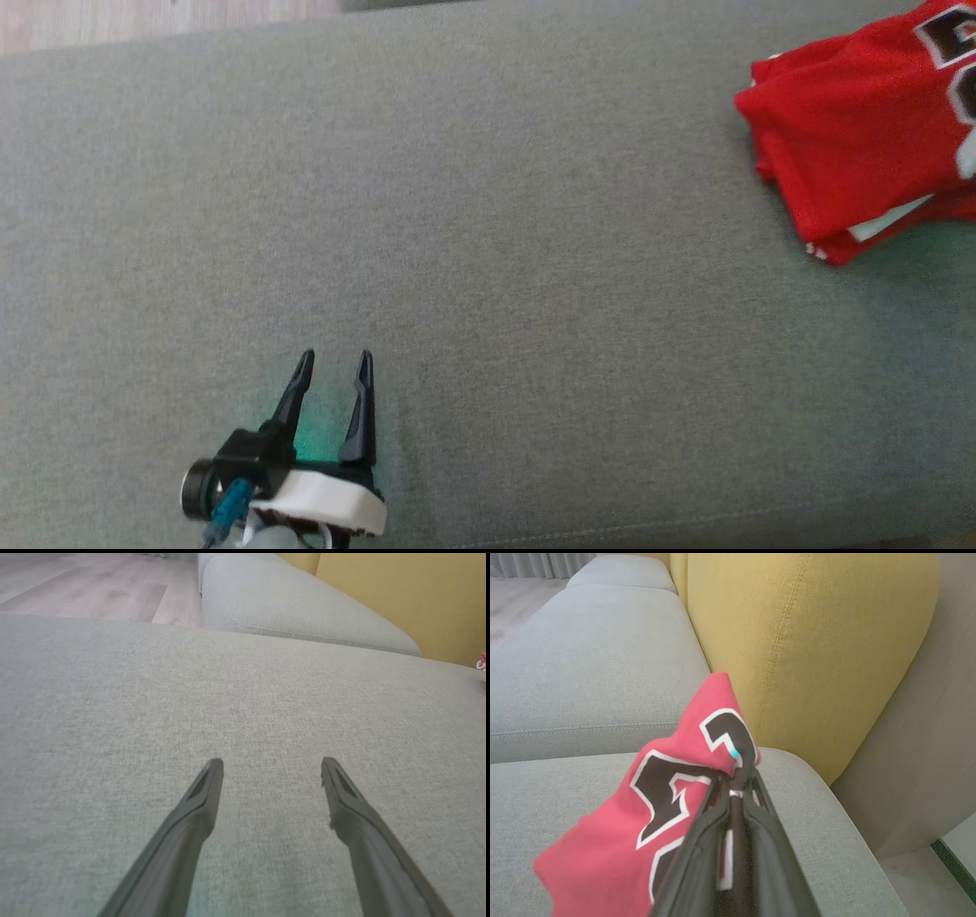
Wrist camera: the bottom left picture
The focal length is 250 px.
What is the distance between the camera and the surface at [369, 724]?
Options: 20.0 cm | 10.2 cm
20.0 cm
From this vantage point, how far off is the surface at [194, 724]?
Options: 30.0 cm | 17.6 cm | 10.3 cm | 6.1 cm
17.6 cm
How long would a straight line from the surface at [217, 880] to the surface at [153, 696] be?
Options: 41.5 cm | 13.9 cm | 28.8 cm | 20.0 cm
13.9 cm
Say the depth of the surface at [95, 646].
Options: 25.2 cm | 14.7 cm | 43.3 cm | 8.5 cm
25.2 cm
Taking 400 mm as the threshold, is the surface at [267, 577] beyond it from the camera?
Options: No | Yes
Yes
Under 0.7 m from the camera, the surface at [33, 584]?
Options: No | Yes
No
